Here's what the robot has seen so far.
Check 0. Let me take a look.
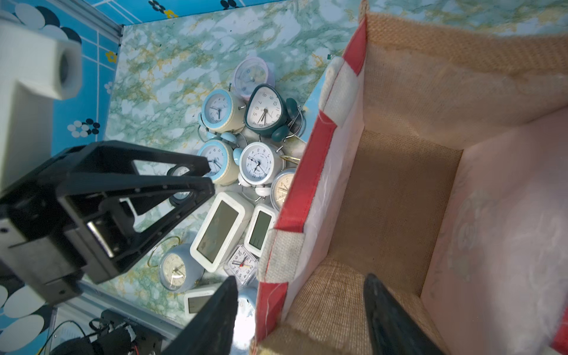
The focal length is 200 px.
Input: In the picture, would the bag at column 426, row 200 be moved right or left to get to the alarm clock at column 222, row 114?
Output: left
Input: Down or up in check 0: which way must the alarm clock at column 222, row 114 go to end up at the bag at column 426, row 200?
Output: down
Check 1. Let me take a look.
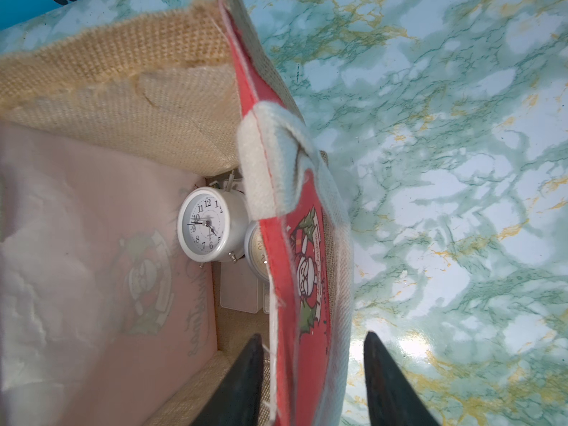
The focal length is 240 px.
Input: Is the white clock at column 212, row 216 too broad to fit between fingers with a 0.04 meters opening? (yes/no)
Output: yes
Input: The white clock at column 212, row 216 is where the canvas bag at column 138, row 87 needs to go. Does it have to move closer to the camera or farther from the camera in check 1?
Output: farther
